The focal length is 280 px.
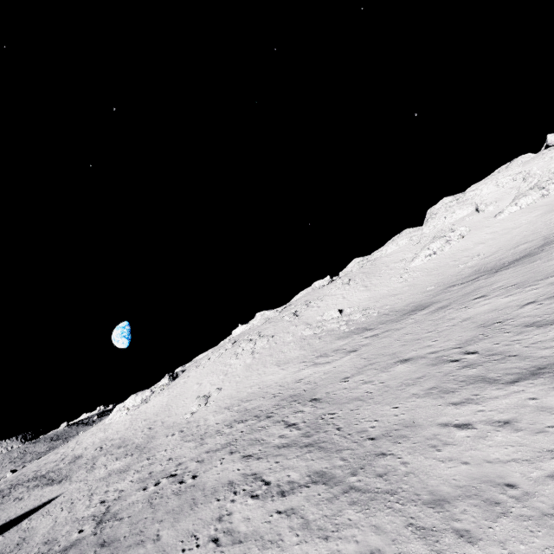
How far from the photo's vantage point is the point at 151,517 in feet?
46.5

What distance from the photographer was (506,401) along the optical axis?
1073 centimetres

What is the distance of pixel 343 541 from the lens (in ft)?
26.7

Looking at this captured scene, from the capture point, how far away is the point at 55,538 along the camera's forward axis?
17641mm

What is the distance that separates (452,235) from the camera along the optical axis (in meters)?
47.7

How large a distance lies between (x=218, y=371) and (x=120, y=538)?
28.7 metres

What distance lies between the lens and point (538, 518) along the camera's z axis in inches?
259

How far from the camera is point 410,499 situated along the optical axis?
28.0 feet

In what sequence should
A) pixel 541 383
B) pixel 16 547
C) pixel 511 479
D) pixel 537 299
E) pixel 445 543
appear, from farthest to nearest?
pixel 16 547, pixel 537 299, pixel 541 383, pixel 511 479, pixel 445 543

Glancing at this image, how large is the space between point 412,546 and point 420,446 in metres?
3.88

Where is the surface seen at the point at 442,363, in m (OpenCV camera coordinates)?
(9.34, 4.85, 15.61)

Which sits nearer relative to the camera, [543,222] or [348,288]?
[543,222]

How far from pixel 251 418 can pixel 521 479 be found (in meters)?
17.9

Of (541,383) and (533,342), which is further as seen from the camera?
(533,342)

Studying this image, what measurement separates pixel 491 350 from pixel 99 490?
30.9m

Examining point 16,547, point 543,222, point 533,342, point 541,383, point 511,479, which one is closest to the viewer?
point 511,479

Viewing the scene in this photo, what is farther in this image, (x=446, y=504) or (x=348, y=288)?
(x=348, y=288)

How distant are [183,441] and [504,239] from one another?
47943mm

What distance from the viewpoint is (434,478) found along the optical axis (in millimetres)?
8898

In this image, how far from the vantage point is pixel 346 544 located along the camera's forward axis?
8016mm

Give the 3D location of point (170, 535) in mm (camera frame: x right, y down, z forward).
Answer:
(-4565, 11033, 11828)

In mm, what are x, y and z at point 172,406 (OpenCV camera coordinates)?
(-14580, 18089, 38719)

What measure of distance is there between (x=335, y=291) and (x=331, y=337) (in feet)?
61.1
